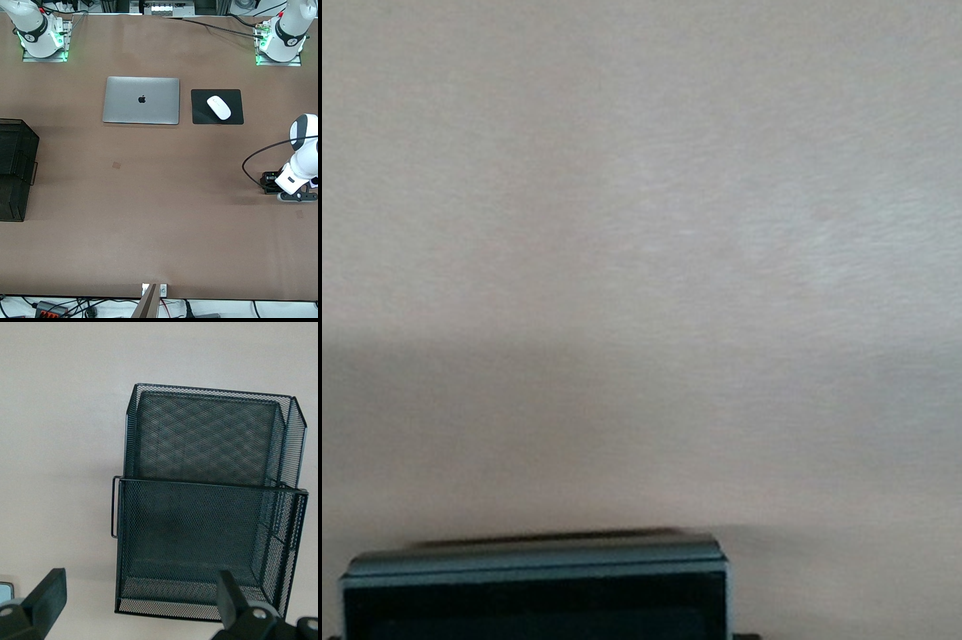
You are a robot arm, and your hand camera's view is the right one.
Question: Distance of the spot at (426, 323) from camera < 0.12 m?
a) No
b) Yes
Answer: a

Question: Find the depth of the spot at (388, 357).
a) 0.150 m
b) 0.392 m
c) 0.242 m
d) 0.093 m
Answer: a

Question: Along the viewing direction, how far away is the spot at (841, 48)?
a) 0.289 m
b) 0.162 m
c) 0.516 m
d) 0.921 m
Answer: b

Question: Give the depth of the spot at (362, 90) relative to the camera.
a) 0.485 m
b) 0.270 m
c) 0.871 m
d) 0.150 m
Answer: d

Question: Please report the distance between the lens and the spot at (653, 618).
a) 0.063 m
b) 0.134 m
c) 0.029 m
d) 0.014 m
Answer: b

